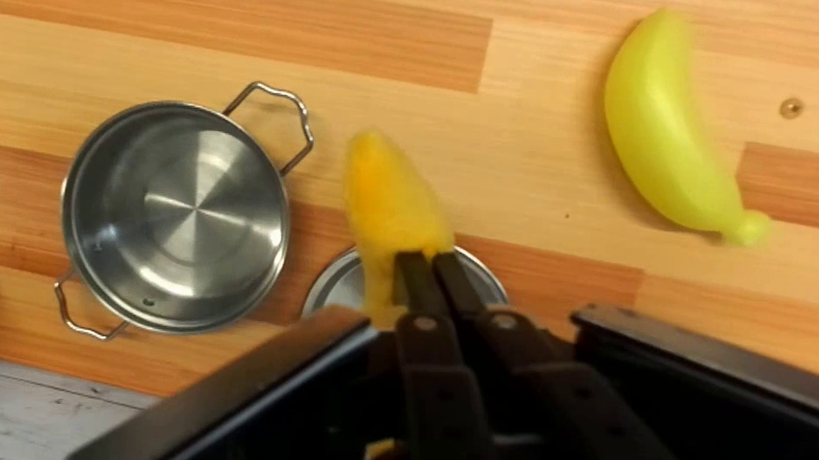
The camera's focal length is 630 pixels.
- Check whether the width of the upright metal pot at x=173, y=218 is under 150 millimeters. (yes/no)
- Yes
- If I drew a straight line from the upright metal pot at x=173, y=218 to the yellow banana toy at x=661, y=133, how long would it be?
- 211 millimeters
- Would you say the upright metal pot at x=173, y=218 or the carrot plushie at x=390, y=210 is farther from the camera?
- The upright metal pot
